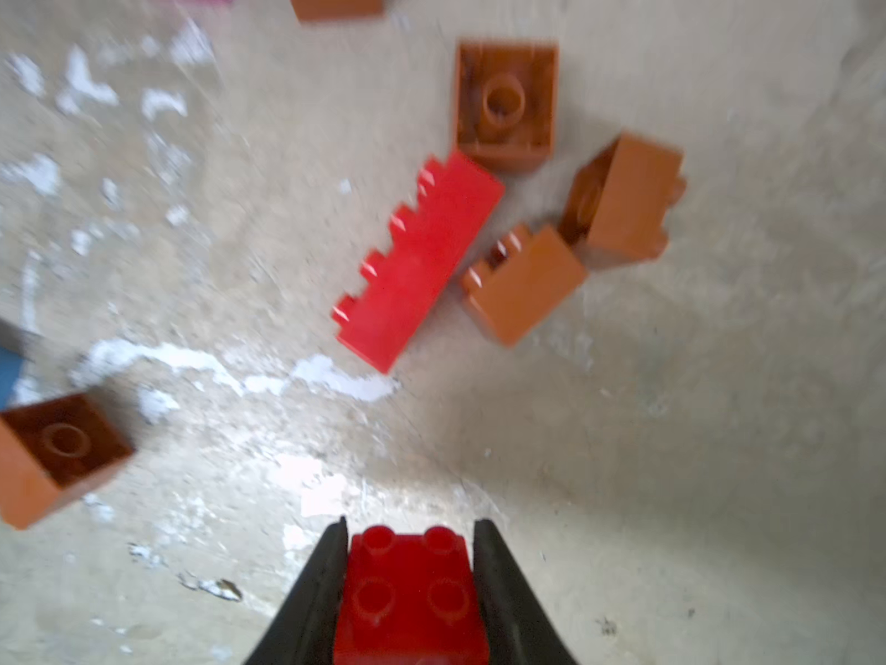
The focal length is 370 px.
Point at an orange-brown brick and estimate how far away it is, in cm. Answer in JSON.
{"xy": [516, 285], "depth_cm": 11.1}
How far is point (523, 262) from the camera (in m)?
0.111
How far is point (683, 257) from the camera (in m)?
0.140
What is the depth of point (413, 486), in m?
0.146
